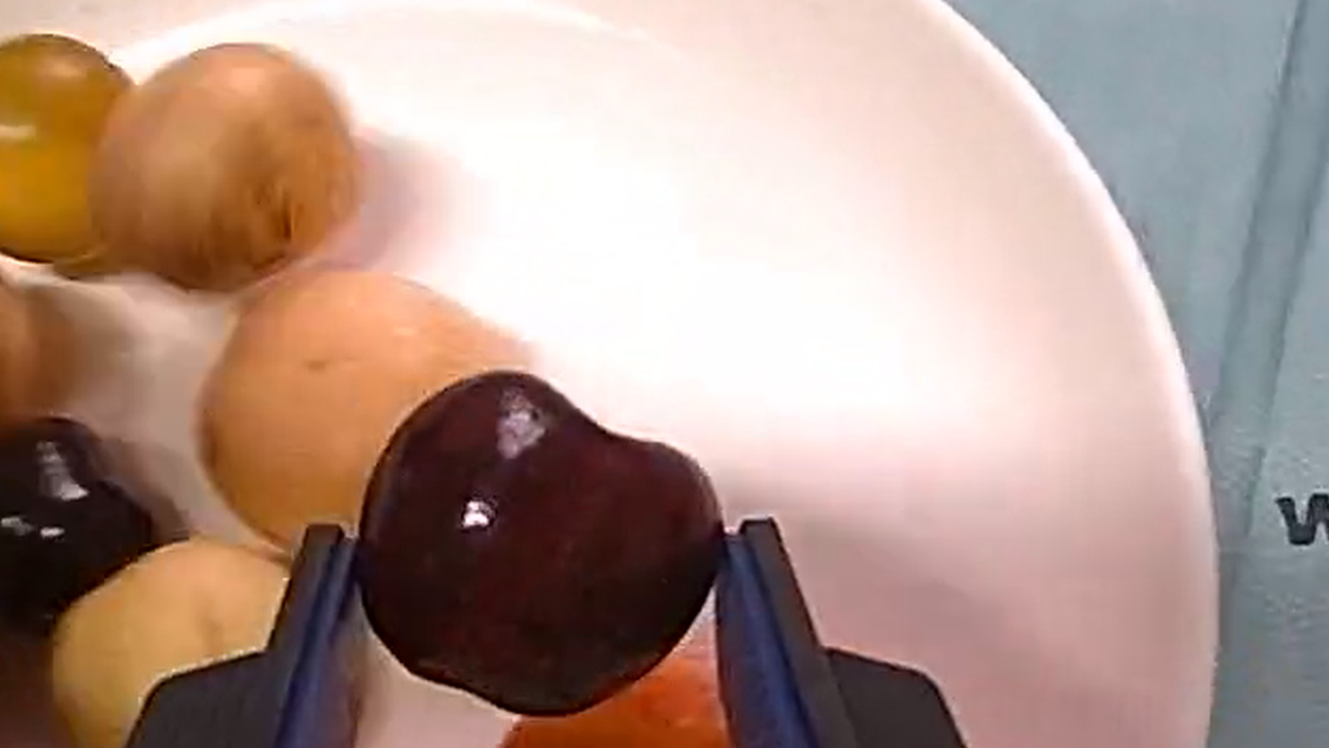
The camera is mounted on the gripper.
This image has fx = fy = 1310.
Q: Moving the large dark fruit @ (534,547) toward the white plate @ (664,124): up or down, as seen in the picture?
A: Up
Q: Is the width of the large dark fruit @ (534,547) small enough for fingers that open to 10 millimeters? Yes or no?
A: No
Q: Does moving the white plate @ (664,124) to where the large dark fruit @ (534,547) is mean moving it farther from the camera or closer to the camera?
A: Closer
